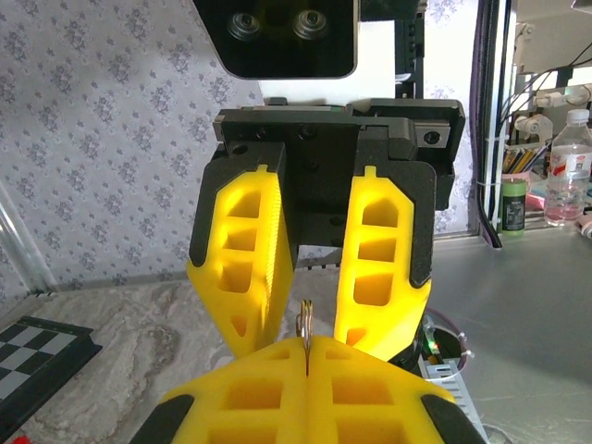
Looking at the spot at pixel (76, 310) and the spot at pixel (560, 414), the one further back is the spot at pixel (76, 310).
The z-distance from the camera to the spot at pixel (141, 429) is fifty-six millimetres.
Looking through the camera, the spot at pixel (50, 121) is about seven hundred twelve millimetres away.
